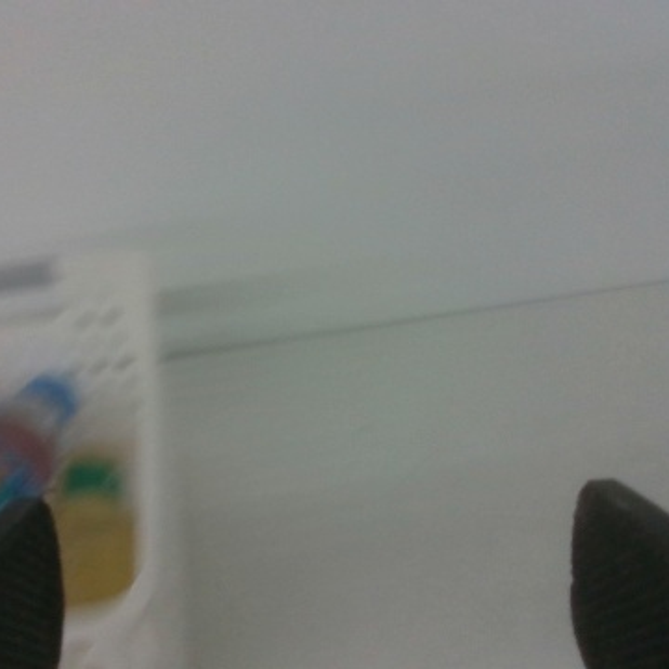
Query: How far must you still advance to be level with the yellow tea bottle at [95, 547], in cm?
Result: 26.7
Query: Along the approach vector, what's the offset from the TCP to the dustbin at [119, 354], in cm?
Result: 35.6
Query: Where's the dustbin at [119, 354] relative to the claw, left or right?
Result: left
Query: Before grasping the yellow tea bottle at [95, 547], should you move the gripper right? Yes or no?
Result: No
